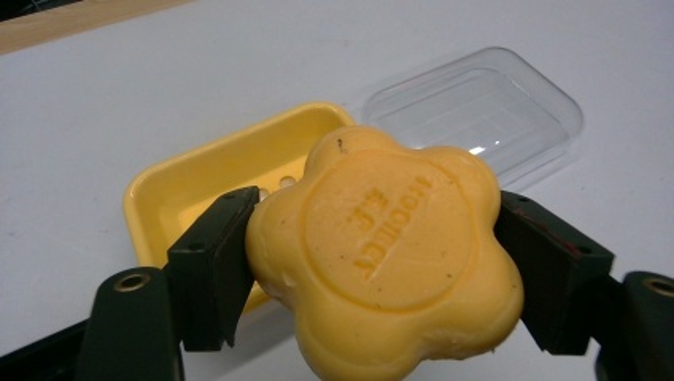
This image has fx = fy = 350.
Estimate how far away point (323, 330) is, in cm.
6.2
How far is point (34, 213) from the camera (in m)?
0.21
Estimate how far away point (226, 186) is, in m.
0.20
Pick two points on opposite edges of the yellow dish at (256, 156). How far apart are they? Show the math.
Physical size ≈ 12.4 cm
Opposite edges: (130, 233), (331, 104)
Size in the image = sqrt((331 - 130)^2 + (233 - 104)^2) = 239 px
